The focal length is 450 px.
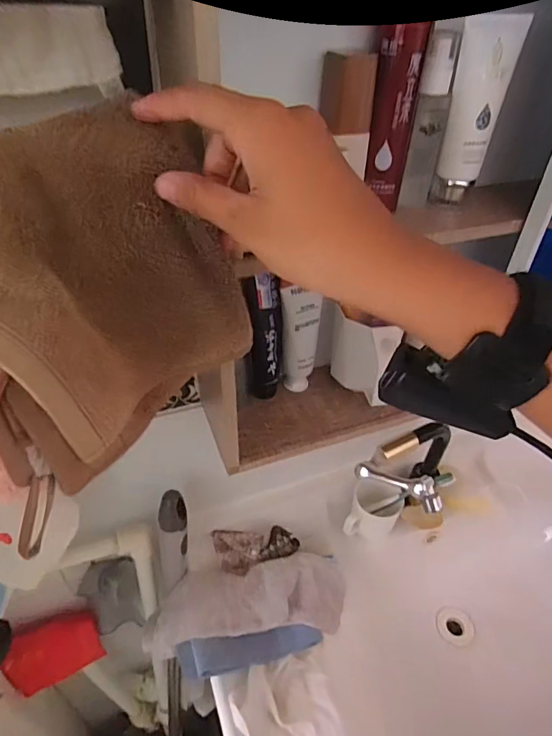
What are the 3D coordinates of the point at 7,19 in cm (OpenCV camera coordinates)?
(-14.9, -19.4, 25.2)

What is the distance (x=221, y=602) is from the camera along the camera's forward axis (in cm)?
59.5

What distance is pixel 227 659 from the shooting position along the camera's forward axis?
578 mm

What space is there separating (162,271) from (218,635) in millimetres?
502

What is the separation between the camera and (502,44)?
1.200 ft

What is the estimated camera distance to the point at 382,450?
59.7cm

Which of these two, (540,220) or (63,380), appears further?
(540,220)

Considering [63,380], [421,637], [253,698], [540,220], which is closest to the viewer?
[63,380]

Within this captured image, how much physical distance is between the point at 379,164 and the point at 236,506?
50.1cm

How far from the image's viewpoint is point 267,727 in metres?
0.534

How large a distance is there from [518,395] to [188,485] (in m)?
0.511

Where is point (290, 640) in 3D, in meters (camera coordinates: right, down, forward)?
(0.019, 0.360, 0.600)

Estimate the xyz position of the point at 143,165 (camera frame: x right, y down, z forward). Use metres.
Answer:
(-0.066, -0.101, 0.226)

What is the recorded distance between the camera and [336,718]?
0.555 metres

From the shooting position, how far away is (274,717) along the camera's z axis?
1.779ft

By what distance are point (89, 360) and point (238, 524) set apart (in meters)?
0.510

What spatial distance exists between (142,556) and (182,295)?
1.620 ft

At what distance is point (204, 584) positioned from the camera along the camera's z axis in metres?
0.620

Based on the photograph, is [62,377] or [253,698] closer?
[62,377]

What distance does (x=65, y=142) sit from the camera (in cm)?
21.0

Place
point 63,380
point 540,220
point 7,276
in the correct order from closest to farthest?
point 7,276
point 63,380
point 540,220

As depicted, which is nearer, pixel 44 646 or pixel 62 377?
pixel 62 377

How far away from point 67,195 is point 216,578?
22.21 inches
